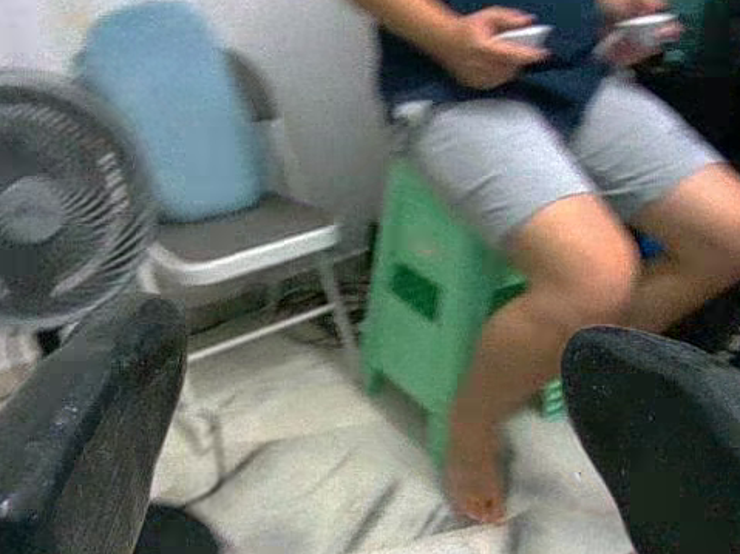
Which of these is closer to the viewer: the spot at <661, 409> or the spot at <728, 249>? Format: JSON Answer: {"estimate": "spot at <661, 409>"}
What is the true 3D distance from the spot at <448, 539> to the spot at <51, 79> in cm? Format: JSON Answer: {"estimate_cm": 89.8}
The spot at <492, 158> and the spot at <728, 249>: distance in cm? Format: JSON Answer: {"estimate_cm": 37.3}
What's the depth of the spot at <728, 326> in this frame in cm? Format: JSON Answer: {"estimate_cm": 119.4}
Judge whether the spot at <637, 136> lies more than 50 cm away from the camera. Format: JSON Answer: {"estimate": true}
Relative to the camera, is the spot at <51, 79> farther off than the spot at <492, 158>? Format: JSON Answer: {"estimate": false}
